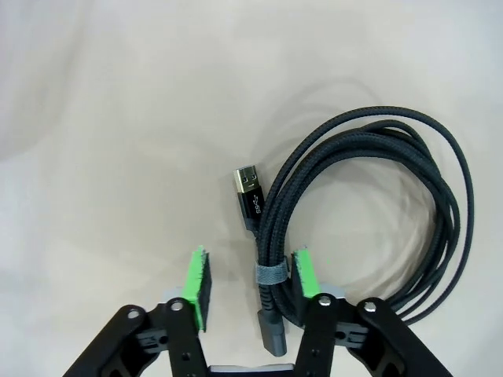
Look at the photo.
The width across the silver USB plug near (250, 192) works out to 13mm.
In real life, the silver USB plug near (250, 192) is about 33mm long.
